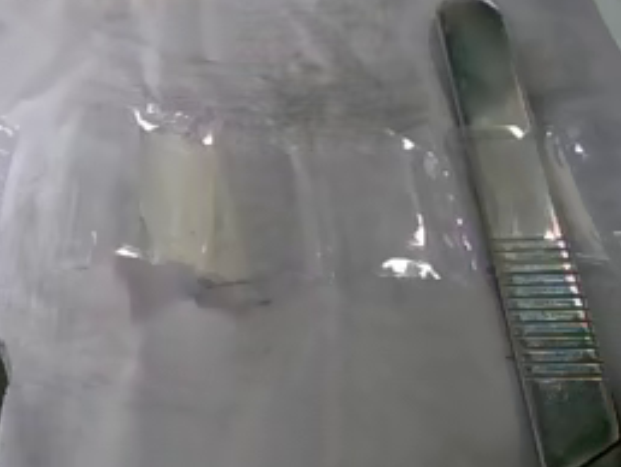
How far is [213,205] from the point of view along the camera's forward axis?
119 mm

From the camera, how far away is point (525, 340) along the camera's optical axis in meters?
0.104

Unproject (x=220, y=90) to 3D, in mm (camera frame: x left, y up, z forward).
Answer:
(13, 21, 137)

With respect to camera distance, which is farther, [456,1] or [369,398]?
[456,1]

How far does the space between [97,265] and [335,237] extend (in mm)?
29

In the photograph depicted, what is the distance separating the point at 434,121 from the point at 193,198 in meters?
0.036

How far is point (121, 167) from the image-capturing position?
12.3 cm

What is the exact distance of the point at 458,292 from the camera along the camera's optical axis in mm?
110

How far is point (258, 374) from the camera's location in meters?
0.101

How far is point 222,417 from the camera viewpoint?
97mm

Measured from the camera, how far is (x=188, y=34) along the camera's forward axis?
0.484 ft

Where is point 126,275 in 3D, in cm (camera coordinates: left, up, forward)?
(2.2, -0.5, 11.0)

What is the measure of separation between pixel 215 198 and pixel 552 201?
0.138ft

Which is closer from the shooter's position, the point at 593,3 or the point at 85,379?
the point at 85,379

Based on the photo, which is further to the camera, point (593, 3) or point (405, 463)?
point (593, 3)

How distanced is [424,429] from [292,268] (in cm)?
2.6

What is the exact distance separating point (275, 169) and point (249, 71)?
0.076ft

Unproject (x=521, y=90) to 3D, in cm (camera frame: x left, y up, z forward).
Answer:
(-3.0, 2.0, 13.7)

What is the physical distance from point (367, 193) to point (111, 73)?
0.146ft

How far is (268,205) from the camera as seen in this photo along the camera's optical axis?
0.119 m

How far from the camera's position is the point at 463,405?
9.8 cm
